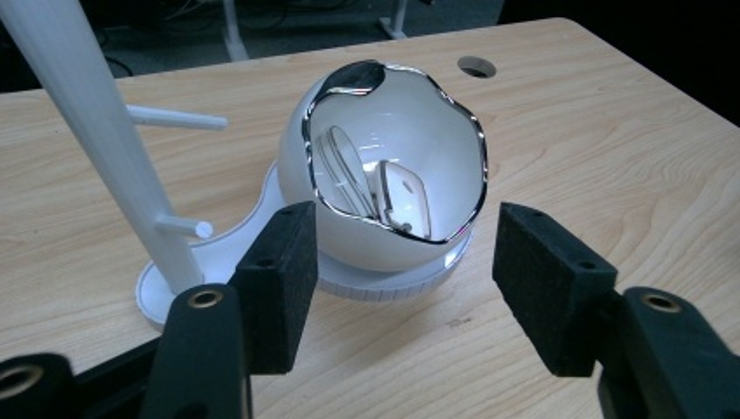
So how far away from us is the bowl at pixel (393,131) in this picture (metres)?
about 0.280 meters

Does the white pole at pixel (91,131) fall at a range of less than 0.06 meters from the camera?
nope

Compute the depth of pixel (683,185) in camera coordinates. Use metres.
about 0.377 meters

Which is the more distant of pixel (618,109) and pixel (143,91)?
pixel (618,109)

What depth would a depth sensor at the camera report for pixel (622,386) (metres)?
about 0.064 meters

